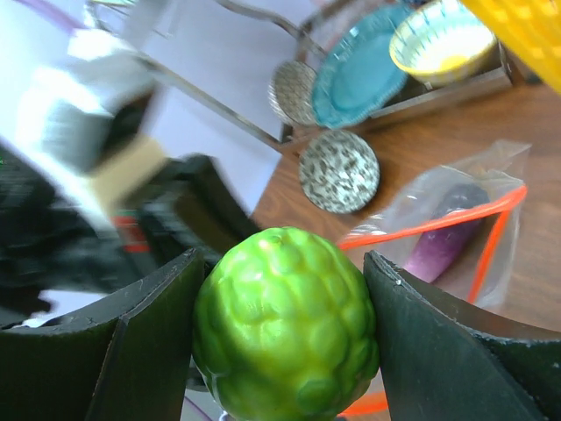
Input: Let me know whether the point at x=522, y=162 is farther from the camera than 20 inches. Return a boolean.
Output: false
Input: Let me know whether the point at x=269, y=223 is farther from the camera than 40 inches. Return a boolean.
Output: false
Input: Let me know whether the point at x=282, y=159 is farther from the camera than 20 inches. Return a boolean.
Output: true
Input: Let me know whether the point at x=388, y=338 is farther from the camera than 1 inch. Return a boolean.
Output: true
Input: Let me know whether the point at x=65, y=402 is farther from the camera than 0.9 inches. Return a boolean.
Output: true
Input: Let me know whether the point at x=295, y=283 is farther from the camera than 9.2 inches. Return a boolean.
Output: false
